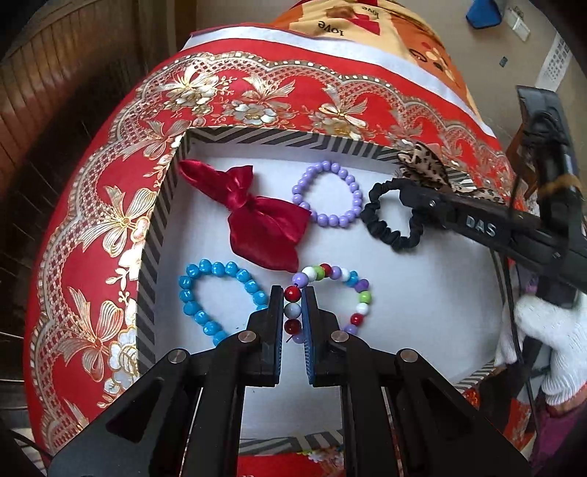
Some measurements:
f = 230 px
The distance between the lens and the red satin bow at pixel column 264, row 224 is 14 centimetres.
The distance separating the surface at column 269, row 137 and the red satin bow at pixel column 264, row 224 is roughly 9 centimetres.
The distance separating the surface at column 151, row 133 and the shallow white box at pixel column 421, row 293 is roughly 32 centimetres.
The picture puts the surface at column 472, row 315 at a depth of 17 centimetres.
